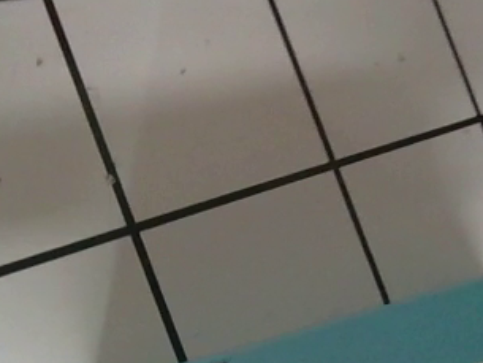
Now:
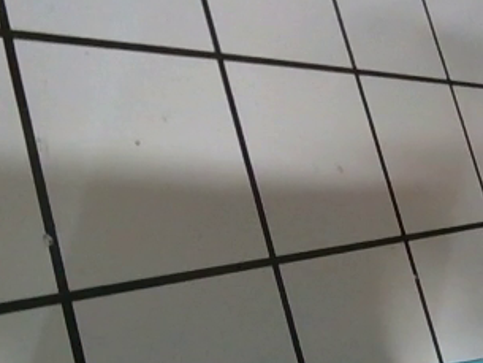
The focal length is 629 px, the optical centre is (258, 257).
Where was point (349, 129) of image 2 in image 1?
[409, 11]
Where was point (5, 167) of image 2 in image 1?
[62, 119]
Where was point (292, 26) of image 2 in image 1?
out of view
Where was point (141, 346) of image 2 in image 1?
[209, 263]
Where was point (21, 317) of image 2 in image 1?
[96, 252]
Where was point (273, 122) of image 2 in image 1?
[321, 22]
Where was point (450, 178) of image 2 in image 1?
out of view
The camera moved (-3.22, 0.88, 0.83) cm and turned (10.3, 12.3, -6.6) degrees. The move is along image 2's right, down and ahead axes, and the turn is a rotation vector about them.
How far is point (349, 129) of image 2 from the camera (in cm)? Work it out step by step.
Match in image 1: (409, 11)
Lens distortion: small
Without the rotation = (409, 11) rotated by (-10.3, -12.3, 6.6) degrees = (286, 149)
Shift in x = 286 - 349 = -63 px
Pixels from centre = 286 - 258 = 28 px
Depth = (focal length * move right - pixels from centre * move ahead) / shift = (629 * (-3.22) - 28 * 0.83) / (-63) = (-2025.38 - 23.24) / (-63) = -2048.62 / (-63) = 32.5 cm
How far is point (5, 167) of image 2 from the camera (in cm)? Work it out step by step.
Match in image 1: (62, 119)
Lens distortion: small
Without the rotation = (62, 119) rotated by (-10.3, -12.3, 6.6) degrees = (-79, 196)
Shift in x = -79 - 5 = -84 px
Pixels from centre = -79 - 258 = -337 px
Depth = (focal length * move right - pixels from centre * move ahead) / shift = (629 * (-3.22) - (-337) * 0.83) / (-84) = (-2025.38 - (-279.71)) / (-84) = -1745.67 / (-84) = 20.8 cm
